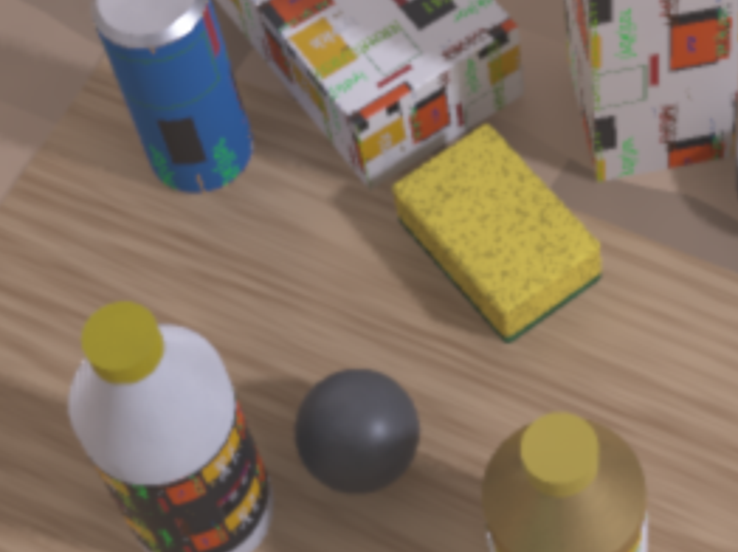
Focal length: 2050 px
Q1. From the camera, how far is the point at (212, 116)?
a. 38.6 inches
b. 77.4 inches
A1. a

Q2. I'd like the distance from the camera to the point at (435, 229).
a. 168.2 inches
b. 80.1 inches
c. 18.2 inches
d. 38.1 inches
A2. d

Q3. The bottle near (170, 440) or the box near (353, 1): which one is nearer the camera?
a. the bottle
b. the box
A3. a

